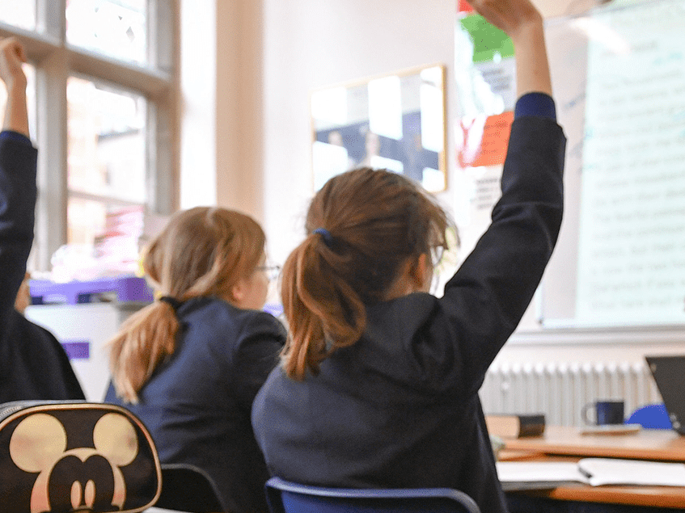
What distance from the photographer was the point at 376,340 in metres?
1.40

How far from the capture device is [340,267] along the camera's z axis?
147 cm

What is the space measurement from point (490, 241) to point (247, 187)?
457 cm

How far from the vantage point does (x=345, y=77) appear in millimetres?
5498

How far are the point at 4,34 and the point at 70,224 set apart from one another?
37.2 inches

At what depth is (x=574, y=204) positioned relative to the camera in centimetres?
445

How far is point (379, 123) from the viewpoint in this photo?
532 cm

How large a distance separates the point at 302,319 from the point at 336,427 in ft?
0.53

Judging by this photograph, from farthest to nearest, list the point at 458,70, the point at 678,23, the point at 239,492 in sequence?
the point at 458,70 → the point at 678,23 → the point at 239,492

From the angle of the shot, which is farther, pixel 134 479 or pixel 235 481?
pixel 235 481

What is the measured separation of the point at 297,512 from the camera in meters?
1.44

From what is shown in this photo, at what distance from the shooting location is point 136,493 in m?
1.13

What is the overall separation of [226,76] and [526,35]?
4686 mm

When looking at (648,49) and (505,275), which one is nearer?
(505,275)

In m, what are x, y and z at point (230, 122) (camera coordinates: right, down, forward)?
(-0.62, -0.75, 5.90)

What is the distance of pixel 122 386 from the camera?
6.52 ft

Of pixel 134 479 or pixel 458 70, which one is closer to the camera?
pixel 134 479

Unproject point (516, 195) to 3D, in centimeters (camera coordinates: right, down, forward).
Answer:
(24, -9, 139)

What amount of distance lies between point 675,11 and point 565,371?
5.31 feet

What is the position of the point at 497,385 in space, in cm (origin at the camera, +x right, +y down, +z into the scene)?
(72, 60, 457)

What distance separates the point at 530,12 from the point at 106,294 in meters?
3.14

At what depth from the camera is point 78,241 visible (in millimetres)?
5375

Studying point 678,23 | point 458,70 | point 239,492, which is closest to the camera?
point 239,492
